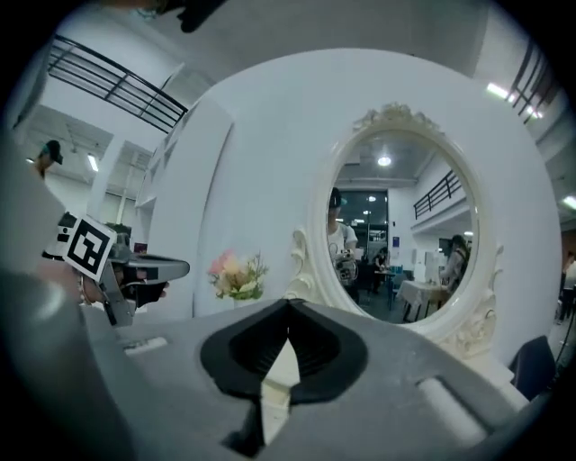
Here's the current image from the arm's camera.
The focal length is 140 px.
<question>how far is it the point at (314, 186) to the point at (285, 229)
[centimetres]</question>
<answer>16.0</answer>
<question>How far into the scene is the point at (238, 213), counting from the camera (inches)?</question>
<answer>21.3</answer>
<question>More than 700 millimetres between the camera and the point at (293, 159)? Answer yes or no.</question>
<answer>No.</answer>
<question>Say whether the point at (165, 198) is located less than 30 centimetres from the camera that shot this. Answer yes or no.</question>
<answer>No.</answer>
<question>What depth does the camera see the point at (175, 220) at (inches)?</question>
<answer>20.2</answer>
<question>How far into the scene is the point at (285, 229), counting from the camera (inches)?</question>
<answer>17.3</answer>
